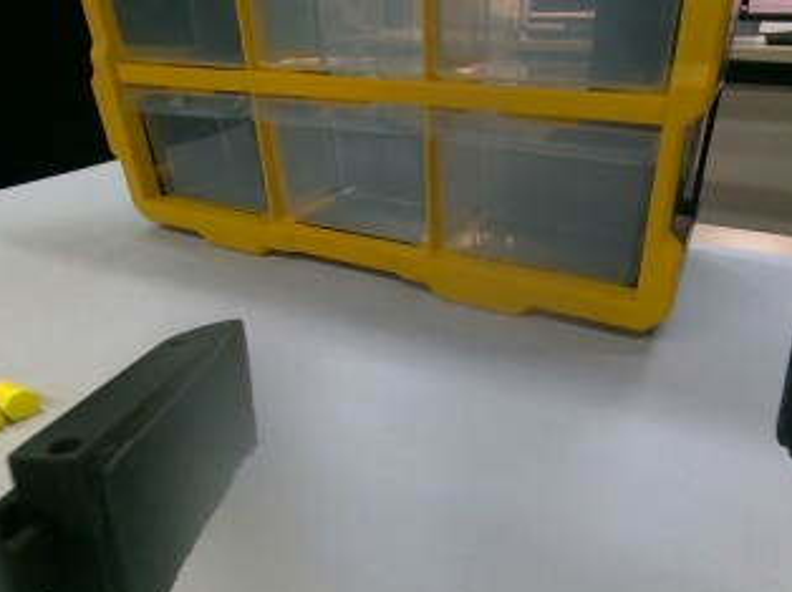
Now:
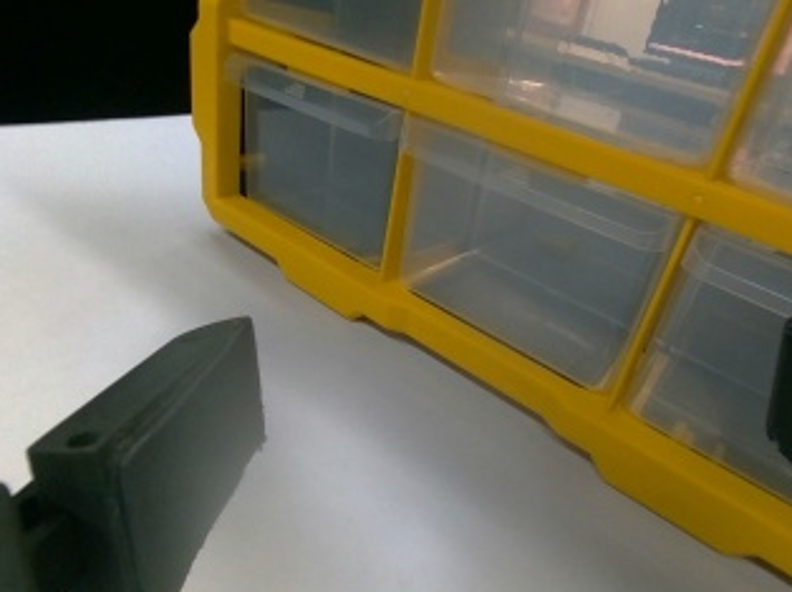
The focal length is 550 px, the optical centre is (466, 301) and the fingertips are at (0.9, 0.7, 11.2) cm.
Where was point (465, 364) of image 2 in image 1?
[342, 257]
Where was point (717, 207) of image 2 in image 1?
[436, 95]
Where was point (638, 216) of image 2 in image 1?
[401, 116]
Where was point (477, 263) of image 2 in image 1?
[350, 198]
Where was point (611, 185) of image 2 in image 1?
[381, 102]
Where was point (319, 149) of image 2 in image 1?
[214, 151]
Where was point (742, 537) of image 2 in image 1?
[522, 298]
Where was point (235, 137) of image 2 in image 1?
[146, 153]
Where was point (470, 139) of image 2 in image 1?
[296, 100]
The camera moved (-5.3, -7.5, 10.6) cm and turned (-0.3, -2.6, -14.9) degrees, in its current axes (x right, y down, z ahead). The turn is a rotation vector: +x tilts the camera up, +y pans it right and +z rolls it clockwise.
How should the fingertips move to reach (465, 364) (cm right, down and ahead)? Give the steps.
Same point in image 1: (342, 257)
Lens distortion: small
With the camera's turn undone = (342, 257) rotated by (0.3, 2.6, 14.9) degrees = (383, 228)
Shift in y = 228 - 364 = -136 px
Pixels from centre = 228 - 301 = -73 px
Depth = (focal length * move down - pixels from centre * move ahead) / shift = (550 * (-7.5) - (-73) * 10.6) / (-136) = (-4125 - (-773.8)) / (-136) = -3351.2 / (-136) = 24.6 cm
Right of the camera = (x - centre x) * depth / focal length = (465 - 466) * 24.6 / 550 = 0.0 cm
Down from the camera = (y - centre y) * depth / focal length = (364 - 301) * 24.6 / 550 = 2.8 cm
From the fingertips = (right, down, depth) - fingertips = (0.0, 2.8, 24.6) - (0.9, 0.7, 11.2) = (-0.9, 2.1, 13.4) cm
Is that point where the fingertips would close? no
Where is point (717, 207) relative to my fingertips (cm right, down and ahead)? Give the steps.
Same point in image 1: (436, 95)
Lens distortion: small
With the camera's turn undone = (436, 95) rotated by (0.3, 2.6, 14.9) degrees = (515, 94)
Shift in x = 515 - 717 = -202 px
Pixels from centre = 515 - 466 = 49 px
Depth = (focal length * move right - pixels from centre * move ahead) / shift = (550 * (-5.3) - 49 * 10.6) / (-202) = (-2915 - 519.4) / (-202) = -3434.4 / (-202) = 17.0 cm
Right of the camera = (x - centre x) * depth / focal length = (717 - 466) * 17.0 / 550 = 7.8 cm
Down from the camera = (y - centre y) * depth / focal length = (207 - 301) * 17.0 / 550 = -2.9 cm
From the fingertips = (right, down, depth) - fingertips = (7.8, -2.9, 17.0) - (0.9, 0.7, 11.2) = (6.9, -3.6, 5.8) cm
Is that point where the fingertips would close? no
